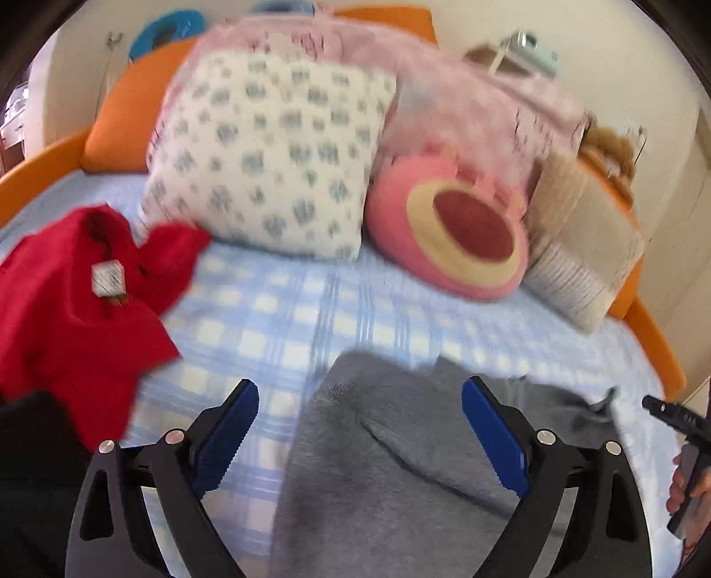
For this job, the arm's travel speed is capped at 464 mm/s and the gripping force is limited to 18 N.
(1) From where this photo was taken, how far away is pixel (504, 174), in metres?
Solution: Approximately 0.519 m
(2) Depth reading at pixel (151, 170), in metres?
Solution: Approximately 0.306 m
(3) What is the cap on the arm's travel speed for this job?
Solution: 464 mm/s
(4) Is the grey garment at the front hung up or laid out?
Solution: Laid out
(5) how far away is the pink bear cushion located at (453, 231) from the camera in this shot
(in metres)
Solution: Approximately 0.409 m
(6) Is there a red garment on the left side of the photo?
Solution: Yes, a red garment is on the left.
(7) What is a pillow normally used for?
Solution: Resting the head on
